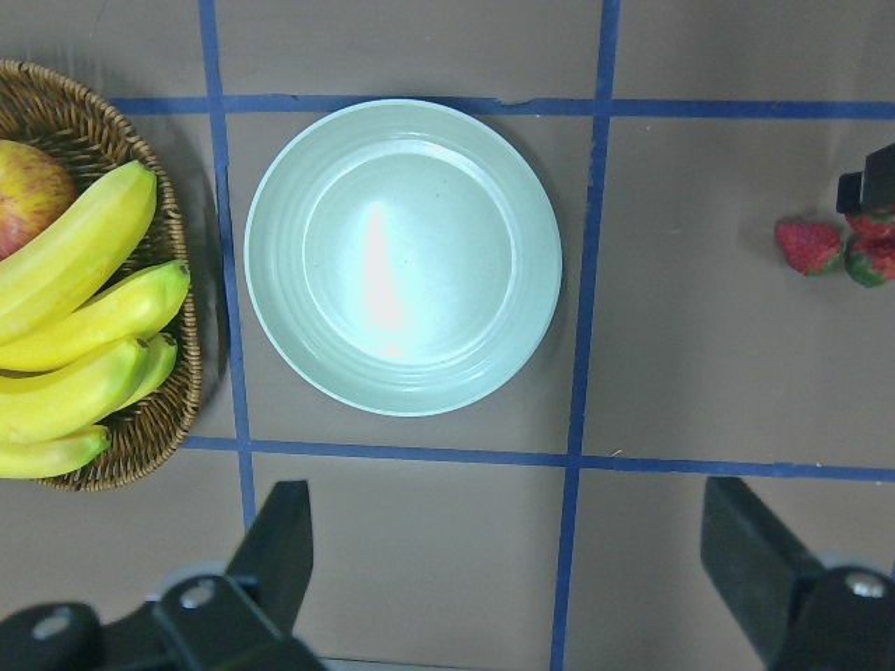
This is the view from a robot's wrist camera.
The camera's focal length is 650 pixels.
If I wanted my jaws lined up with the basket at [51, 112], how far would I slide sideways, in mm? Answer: left 269
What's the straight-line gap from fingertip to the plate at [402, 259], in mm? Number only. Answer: 280
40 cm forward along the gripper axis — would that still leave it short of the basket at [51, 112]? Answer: Nope
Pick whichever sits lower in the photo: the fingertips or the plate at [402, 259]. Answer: The fingertips
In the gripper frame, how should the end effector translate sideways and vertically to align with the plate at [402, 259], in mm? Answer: left 54, up 31
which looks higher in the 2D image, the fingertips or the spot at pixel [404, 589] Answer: The fingertips
